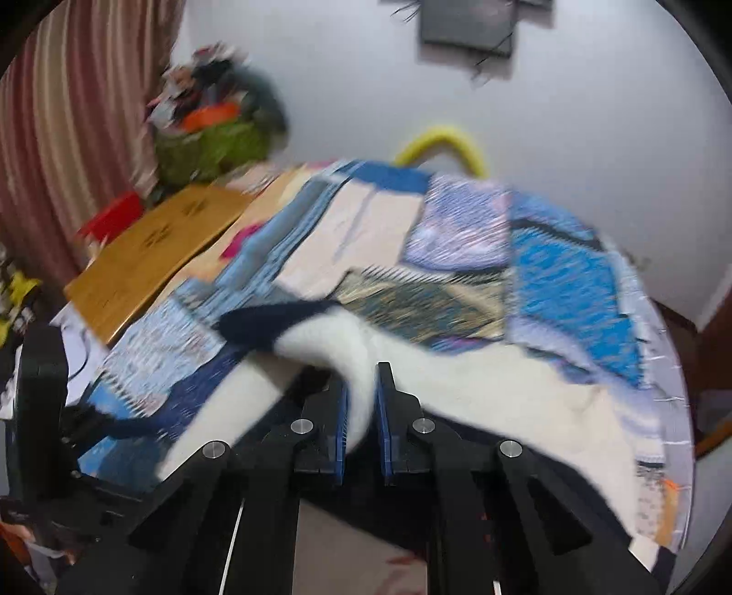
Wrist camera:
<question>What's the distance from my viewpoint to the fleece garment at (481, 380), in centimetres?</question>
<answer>20.0cm</answer>
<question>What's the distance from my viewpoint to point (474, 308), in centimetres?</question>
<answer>31.2cm</answer>
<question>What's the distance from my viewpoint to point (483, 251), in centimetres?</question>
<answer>42.5cm</answer>
